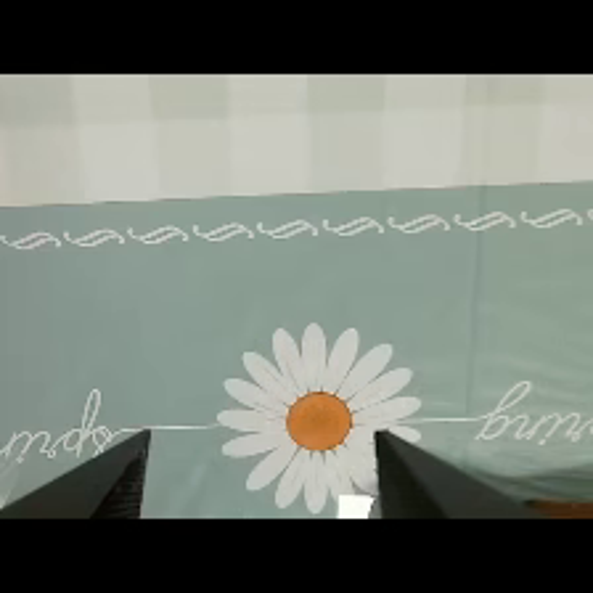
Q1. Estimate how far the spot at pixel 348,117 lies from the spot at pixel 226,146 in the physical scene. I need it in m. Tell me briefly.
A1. I'd say 0.066 meters.

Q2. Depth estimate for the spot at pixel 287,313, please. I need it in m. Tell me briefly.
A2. 0.351 meters from the camera.

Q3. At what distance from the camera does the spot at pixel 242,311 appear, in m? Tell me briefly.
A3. About 0.350 meters from the camera.

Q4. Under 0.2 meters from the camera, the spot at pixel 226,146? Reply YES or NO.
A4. NO

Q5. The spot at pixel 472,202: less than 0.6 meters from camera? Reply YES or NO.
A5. YES

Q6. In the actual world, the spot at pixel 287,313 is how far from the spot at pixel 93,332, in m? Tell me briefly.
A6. roughly 0.113 meters

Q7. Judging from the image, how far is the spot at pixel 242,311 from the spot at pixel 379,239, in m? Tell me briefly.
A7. I'd say 0.088 meters.

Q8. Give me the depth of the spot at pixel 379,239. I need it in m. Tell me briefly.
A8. The depth is 0.340 meters.

